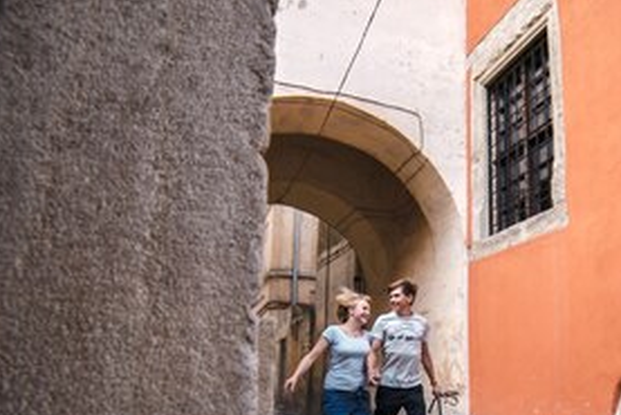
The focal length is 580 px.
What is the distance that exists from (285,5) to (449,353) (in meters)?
4.50

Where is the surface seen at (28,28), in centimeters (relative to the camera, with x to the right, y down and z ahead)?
(-53, -33, 129)

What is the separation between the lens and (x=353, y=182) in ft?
30.4

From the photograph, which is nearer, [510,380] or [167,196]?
[167,196]

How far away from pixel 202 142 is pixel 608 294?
438 centimetres

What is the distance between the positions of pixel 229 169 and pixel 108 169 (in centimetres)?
23

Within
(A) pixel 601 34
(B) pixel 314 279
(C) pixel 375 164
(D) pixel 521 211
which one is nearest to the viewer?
(A) pixel 601 34

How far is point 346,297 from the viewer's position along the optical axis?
4889 millimetres

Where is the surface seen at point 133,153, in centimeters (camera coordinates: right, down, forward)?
(-34, -9, 126)

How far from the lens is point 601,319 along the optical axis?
4599 mm

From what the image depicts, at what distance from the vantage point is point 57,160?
1228mm

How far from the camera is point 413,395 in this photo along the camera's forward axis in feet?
14.4

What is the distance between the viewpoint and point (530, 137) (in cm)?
651

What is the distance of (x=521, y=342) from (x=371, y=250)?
442 centimetres

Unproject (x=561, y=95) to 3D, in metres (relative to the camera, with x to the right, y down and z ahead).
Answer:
(2.62, -1.13, 5.90)

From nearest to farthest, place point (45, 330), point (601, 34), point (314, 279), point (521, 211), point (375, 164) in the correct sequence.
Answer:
point (45, 330), point (601, 34), point (521, 211), point (375, 164), point (314, 279)

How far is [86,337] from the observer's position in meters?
1.14

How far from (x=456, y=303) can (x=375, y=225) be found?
2.75m

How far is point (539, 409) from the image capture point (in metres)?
5.26

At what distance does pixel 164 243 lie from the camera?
1213 mm

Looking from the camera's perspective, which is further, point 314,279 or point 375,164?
point 314,279

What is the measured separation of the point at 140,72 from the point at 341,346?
11.7 feet

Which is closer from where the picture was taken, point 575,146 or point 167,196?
point 167,196
